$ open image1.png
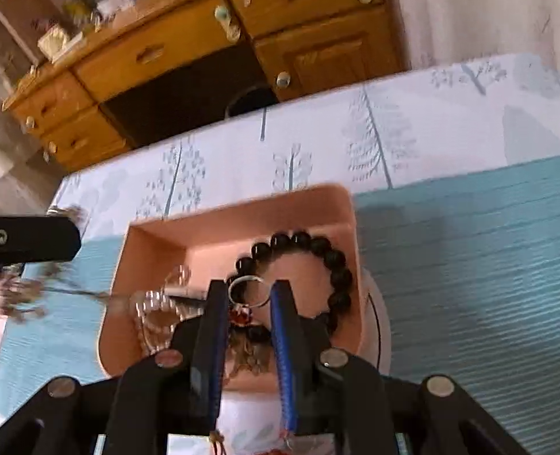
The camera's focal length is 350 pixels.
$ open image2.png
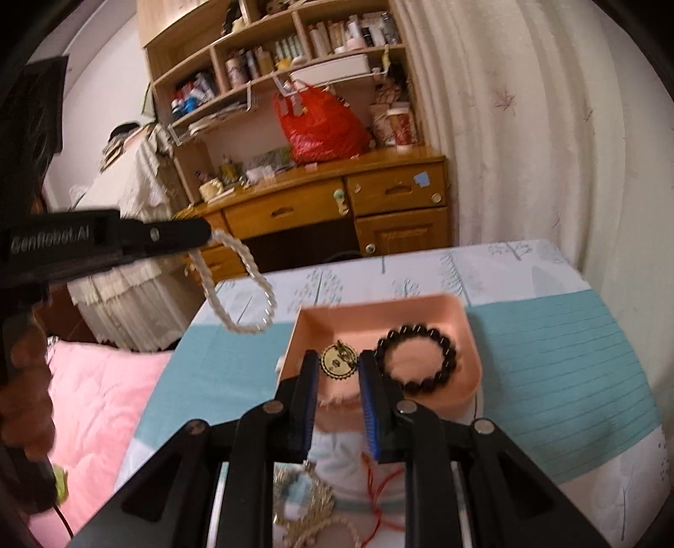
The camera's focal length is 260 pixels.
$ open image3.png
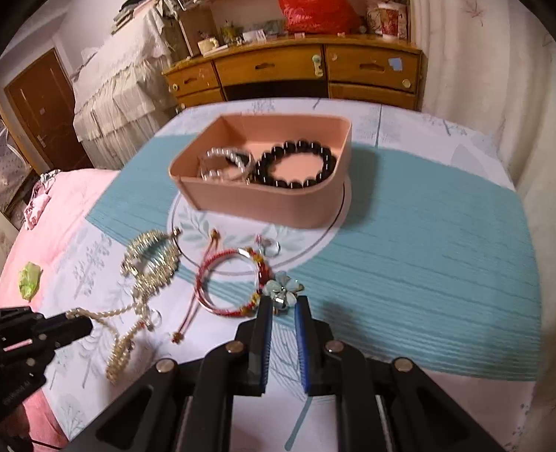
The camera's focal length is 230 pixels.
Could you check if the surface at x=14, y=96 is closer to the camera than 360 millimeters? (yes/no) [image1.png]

No.

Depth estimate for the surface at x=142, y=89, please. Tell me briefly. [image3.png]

926 millimeters.

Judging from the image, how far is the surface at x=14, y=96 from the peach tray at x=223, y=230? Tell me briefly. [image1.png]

About 1077 millimeters.

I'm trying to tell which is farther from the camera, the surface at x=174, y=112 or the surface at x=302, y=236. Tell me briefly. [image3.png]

the surface at x=174, y=112

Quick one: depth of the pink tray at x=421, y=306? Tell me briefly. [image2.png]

270 millimeters from the camera.

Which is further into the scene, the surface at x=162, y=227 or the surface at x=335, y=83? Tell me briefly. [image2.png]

My answer is the surface at x=335, y=83.

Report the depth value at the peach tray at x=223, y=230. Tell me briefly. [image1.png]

265 millimeters or so.

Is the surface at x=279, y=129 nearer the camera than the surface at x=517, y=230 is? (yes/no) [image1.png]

No.

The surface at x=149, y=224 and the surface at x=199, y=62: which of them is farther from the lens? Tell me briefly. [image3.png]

The surface at x=199, y=62 lies farther out.

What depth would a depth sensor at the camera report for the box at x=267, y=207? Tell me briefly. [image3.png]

189 millimeters.

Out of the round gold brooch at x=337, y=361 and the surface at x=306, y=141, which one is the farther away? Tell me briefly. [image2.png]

The surface at x=306, y=141, I'd say.

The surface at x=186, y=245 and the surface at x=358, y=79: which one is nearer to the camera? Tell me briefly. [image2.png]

Closer: the surface at x=186, y=245

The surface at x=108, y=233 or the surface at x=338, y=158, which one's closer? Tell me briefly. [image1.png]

It's the surface at x=338, y=158.

